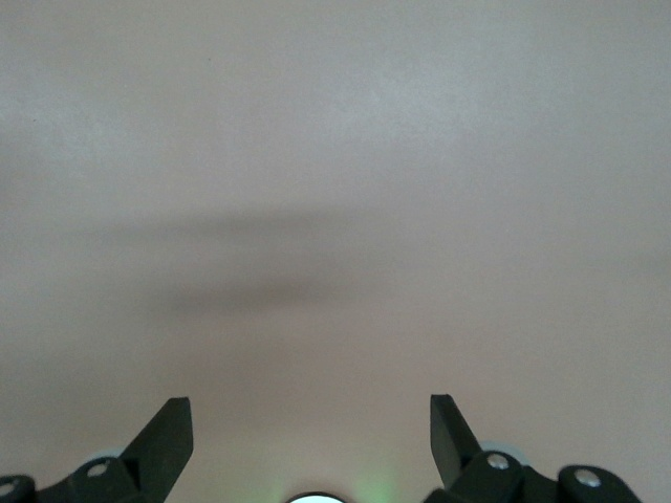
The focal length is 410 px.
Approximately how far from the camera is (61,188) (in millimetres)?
556

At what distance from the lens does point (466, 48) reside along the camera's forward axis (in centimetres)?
51.0

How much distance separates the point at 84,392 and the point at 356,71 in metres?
0.628

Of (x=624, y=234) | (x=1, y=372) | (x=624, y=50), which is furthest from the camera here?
(x=1, y=372)

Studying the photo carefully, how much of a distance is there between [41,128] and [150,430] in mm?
576

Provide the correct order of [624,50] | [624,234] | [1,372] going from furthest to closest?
[1,372], [624,234], [624,50]

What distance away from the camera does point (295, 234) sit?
0.576 m

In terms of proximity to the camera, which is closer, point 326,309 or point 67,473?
point 326,309

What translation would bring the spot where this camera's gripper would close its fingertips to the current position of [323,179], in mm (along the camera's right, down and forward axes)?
(-9, -160, 392)

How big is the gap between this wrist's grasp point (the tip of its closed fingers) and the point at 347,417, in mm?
521

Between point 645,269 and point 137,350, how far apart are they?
2.496ft

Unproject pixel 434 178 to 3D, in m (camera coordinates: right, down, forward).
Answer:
(0.131, -0.101, 0.552)

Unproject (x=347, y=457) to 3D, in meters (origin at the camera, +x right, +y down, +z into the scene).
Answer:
(0.015, 0.333, 0.657)

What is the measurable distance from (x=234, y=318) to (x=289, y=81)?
0.343 metres

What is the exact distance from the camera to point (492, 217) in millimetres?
564

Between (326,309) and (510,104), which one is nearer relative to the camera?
(510,104)

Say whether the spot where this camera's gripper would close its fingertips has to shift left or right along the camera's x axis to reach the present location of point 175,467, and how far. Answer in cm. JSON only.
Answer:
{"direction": "left", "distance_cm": 4.3}

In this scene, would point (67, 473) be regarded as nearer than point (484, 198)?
No

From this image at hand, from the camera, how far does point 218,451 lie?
2.141 feet

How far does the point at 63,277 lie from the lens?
58.9cm

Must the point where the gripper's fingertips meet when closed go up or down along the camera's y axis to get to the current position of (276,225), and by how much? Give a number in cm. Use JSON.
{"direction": "up", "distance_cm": 9.8}

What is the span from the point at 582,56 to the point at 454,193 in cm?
23.1

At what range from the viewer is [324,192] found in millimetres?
560

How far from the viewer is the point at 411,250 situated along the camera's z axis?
580mm

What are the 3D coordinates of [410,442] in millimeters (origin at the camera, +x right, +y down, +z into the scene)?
(117, 306, 652)

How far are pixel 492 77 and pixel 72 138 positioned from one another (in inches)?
22.00

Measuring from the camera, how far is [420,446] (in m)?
0.653
